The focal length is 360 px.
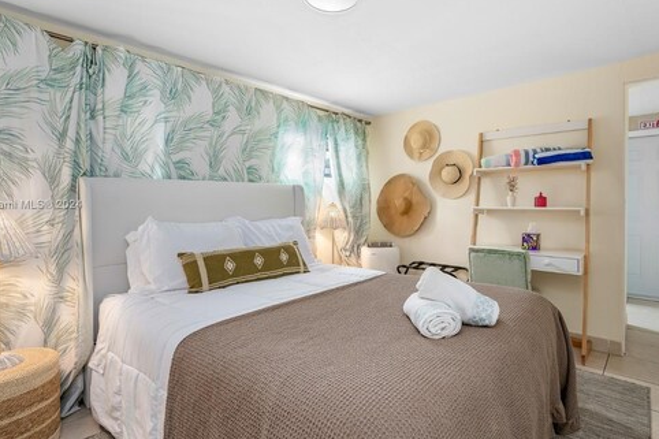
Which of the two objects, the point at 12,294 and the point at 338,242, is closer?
the point at 12,294

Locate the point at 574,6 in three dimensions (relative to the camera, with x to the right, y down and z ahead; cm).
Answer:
(142, -123, 197)

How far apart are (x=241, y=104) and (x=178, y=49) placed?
632 mm

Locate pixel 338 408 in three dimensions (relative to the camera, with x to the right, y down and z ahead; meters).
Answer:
(0.03, 0.48, 0.93)

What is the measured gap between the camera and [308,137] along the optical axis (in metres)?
3.64

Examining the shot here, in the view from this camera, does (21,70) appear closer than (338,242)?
Yes

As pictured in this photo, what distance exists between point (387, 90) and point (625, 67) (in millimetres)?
1933

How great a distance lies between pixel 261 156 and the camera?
3.27m

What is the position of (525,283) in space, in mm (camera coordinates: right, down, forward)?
(1561, 505, 2805)

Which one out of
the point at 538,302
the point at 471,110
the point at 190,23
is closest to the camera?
the point at 538,302

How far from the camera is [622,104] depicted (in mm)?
2758

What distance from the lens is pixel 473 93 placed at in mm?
3508

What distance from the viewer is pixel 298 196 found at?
3435 mm

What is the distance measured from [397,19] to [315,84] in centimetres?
127

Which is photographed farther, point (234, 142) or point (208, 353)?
point (234, 142)

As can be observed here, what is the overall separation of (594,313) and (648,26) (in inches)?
86.0

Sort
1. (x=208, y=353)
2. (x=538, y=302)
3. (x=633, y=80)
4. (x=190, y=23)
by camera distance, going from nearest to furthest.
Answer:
(x=208, y=353), (x=538, y=302), (x=190, y=23), (x=633, y=80)

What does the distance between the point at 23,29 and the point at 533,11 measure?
115 inches

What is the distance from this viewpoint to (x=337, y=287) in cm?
223

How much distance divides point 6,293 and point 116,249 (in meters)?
0.54

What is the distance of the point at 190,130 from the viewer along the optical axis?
9.16 ft

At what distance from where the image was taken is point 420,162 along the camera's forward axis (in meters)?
4.00

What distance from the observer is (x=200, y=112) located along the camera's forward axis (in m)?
2.83
